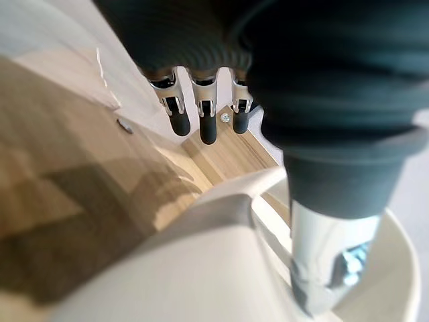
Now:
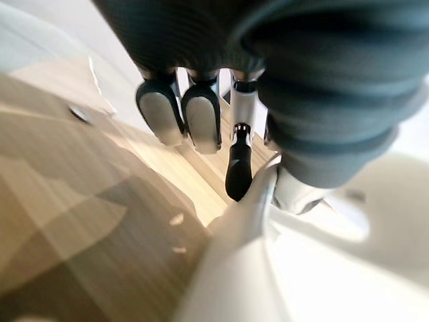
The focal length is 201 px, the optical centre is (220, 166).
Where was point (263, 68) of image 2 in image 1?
on the gripper
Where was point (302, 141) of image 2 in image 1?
on the gripper
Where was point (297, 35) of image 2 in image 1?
on the gripper
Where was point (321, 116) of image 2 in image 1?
on the gripper
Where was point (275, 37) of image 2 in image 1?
on the gripper
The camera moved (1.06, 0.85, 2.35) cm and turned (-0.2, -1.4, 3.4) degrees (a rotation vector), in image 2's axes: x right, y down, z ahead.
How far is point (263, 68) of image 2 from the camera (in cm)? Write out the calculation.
In image 1: it moves with the camera, so can't triangulate
Depth: about 6.1 cm
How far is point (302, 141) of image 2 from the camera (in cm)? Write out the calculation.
In image 1: it moves with the camera, so can't triangulate
Depth: about 6.0 cm
